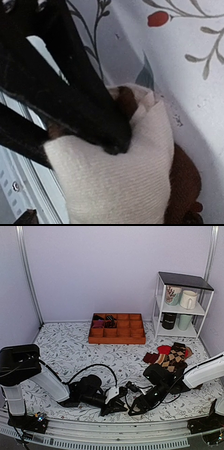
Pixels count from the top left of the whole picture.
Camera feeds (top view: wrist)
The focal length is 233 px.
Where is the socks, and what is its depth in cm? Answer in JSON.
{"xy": [115, 192], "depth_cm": 6.6}
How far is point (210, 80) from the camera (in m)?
0.081
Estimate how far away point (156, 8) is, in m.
0.094
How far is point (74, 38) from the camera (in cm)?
9.3
